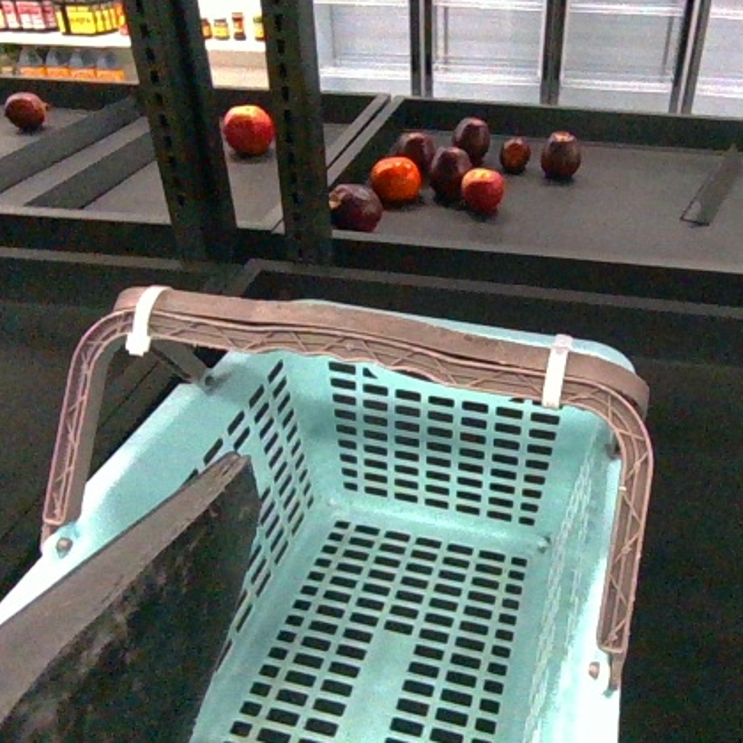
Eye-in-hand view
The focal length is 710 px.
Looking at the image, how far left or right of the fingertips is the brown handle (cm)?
2.0 cm to the left

